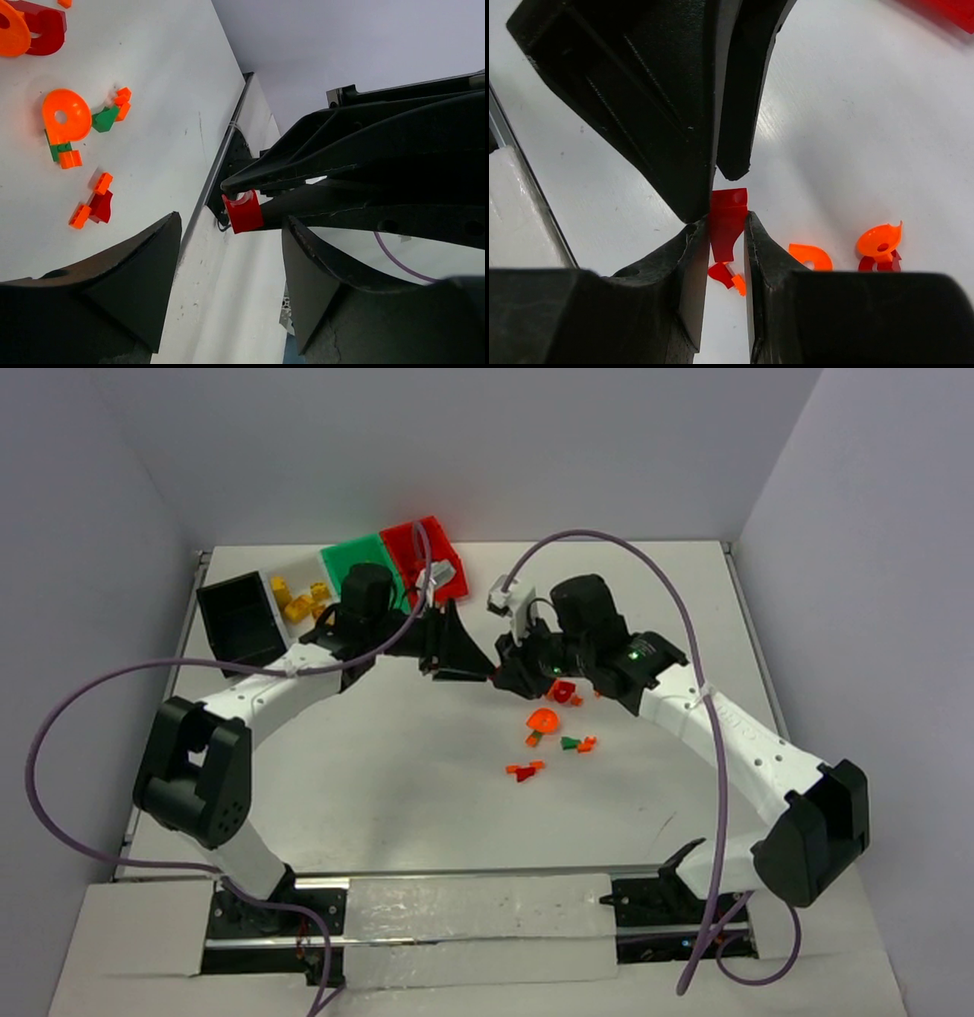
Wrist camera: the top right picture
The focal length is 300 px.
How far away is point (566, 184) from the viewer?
379 millimetres

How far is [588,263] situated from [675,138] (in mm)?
332

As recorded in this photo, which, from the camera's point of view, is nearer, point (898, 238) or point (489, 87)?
point (898, 238)

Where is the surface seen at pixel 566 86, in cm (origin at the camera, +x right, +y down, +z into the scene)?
(-5.6, -3.1, 9.6)

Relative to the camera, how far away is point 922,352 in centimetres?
3.0

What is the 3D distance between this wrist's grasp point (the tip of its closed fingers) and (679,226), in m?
0.224

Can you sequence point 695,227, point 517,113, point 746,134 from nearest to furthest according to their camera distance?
point 695,227, point 746,134, point 517,113

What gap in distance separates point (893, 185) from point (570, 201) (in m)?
0.396

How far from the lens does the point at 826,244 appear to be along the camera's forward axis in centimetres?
34.3

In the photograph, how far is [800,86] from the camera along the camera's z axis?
0.363 m

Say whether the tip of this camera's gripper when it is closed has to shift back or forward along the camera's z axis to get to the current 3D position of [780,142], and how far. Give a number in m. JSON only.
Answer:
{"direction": "forward", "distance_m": 0.209}

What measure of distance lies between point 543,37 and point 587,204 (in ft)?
1.062

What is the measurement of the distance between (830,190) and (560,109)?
361 millimetres

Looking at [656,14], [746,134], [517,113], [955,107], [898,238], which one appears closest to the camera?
[656,14]

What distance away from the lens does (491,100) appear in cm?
39.9

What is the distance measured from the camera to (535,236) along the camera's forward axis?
37.2cm

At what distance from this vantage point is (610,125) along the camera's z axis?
0.339 ft

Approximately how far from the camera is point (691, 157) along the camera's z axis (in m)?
0.105

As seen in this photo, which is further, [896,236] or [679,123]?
[896,236]

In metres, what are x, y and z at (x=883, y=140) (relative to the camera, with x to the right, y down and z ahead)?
(0.172, -0.047, 0.348)

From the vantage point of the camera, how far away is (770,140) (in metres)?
0.360

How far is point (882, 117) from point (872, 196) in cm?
9.4

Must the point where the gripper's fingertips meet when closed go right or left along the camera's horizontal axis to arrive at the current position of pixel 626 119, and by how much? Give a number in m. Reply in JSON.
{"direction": "left", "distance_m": 0.034}

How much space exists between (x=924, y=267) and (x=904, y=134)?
153 millimetres

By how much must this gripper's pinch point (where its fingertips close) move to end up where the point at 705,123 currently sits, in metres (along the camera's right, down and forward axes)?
(-0.005, -0.037, -0.051)

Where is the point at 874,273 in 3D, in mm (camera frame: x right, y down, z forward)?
(16, 11, 35)

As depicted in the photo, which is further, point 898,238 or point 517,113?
point 517,113
